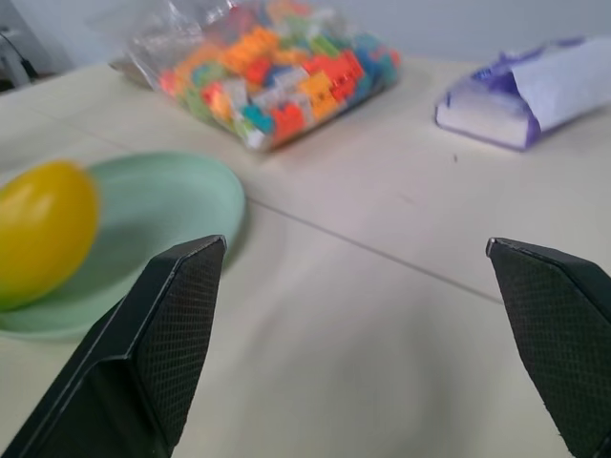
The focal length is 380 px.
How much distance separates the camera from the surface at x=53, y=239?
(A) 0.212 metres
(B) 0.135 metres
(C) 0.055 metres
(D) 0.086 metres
A
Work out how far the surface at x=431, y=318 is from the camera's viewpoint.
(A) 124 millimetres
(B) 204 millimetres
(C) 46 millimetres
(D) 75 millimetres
B
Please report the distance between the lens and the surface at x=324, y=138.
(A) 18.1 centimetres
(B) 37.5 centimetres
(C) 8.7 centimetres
B
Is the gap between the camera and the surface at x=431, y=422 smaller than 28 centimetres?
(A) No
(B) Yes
B
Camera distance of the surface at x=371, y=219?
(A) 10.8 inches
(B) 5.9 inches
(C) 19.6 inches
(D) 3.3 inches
A
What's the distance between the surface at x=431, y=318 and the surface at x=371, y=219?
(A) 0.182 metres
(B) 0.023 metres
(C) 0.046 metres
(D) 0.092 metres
D
